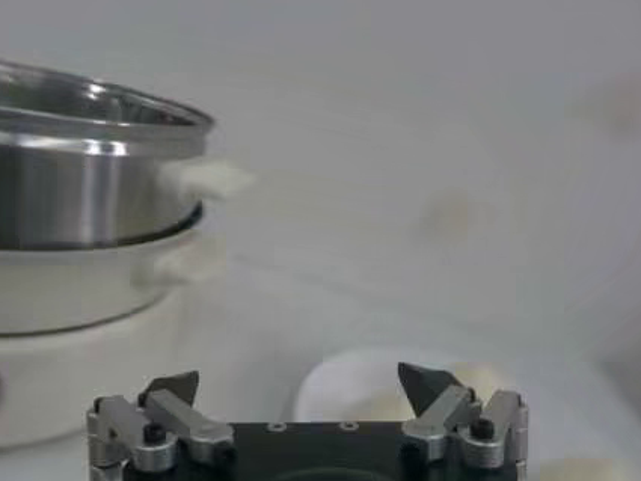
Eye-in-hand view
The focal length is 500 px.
Does the spot at 435,288 fall at a range of less than 44 centimetres from the camera?
no
Does the spot at 459,184 fall at a range of less than 30 centimetres from the camera?
no
Does the spot at 389,180 fall at a range of less than 30 centimetres from the camera?
no
Does the spot at 309,14 fall at a range of less than 100 centimetres from the camera?
yes
Does the spot at 207,453 fall at a range of less than 6 centimetres from the camera?
no
Does the spot at 338,431 fall at a range of less than 28 centimetres from the camera?
yes
Distance of the spot at 626,388 from the lens? Give it in centimeters. Leave out the unit.
66.9
distance from the spot at 309,14 to the spot at 207,453? Give it in centimeters. Leave out the unit.
58.3
